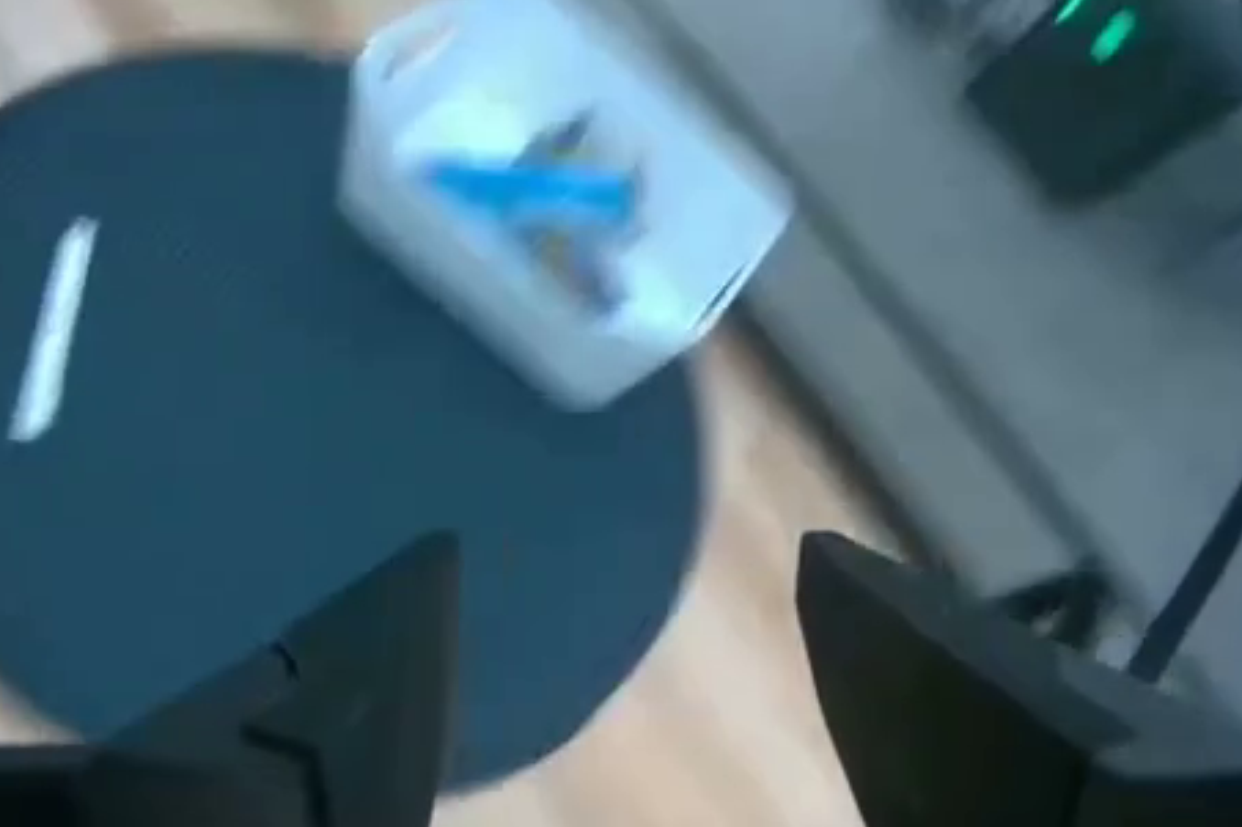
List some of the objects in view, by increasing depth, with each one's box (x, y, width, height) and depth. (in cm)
1. white stick: [8, 220, 91, 222], 34.8 cm
2. blue object: [426, 159, 211, 72], 45.2 cm

